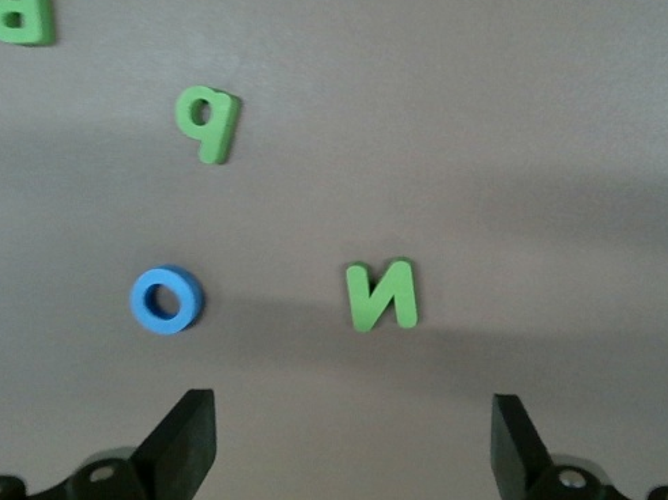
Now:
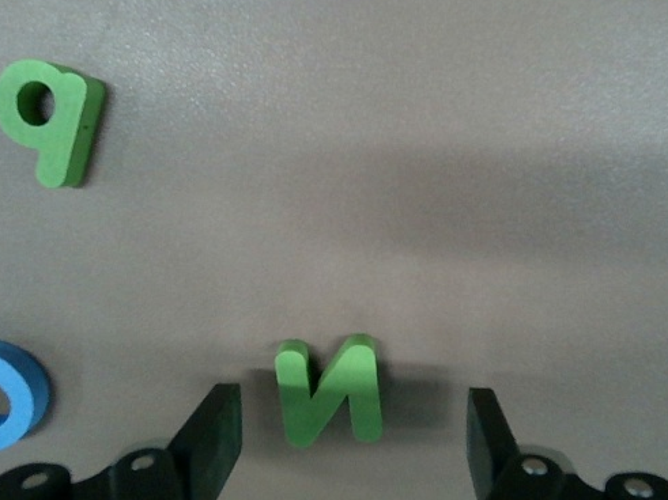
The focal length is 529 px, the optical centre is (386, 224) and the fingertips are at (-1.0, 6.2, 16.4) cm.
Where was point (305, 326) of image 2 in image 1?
[365, 252]
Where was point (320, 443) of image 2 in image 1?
[375, 328]
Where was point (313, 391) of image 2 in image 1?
[371, 294]
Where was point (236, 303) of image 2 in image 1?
[320, 239]
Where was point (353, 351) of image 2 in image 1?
[397, 265]
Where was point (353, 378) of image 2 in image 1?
[397, 284]
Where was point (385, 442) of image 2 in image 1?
[420, 328]
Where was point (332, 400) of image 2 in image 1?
[383, 298]
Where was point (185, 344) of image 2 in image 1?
[288, 265]
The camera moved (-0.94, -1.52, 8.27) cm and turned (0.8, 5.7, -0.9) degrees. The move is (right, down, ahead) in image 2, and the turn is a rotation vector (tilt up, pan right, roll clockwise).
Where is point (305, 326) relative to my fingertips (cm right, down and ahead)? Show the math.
Match in image 1: (365, 252)
Lens distortion: small
With the camera's turn undone = (365, 252) rotated by (-0.8, -5.7, 0.9) degrees = (311, 259)
Parallax in y = 259 − 326 = -67 px
Pixels from centre = 259 − 224 = 35 px
Depth = (focal length × move down − pixels from centre × move ahead) / parallax = (529 × (-1.52) − 35 × 8.27) / (-67) = (-804.08 − 289.45) / (-67) = -1093.53 / (-67) = 16.3 cm
Right of the camera = (x − centre x) × depth / focal length = (305 − 386) × 16.3 / 529 = -2.5 cm
Down from the camera = (y − centre y) × depth / focal length = (326 − 224) × 16.3 / 529 = 3.1 cm
Offset = (right, down, depth) − fingertips = (-2.5, 3.1, 16.3) − (-1.0, 6.2, 16.4) = (-1.5, -3.1, -0.1) cm
Between the fingers? no
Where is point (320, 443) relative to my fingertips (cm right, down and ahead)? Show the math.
Match in image 1: (375, 328)
Lens distortion: small
With the camera's turn undone = (375, 328) rotated by (-0.8, -5.7, 0.9) degrees = (320, 336)
Parallax in y = 336 − 443 = -107 px
Pixels from centre = 336 − 224 = 112 px
Depth = (focal length × move down − pixels from centre × move ahead) / parallax = (529 × (-1.52) − 112 × 8.27) / (-107) = (-804.08 − 926.24) / (-107) = -1730.32 / (-107) = 16.2 cm
Right of the camera = (x − centre x) × depth / focal length = (320 − 386) × 16.2 / 529 = -2.0 cm
Down from the camera = (y − centre y) × depth / focal length = (443 − 224) × 16.2 / 529 = 6.7 cm
Offset = (right, down, depth) − fingertips = (-2.0, 6.7, 16.2) − (-1.0, 6.2, 16.4) = (-1.0, 0.5, -0.2) cm
Between the fingers? yes
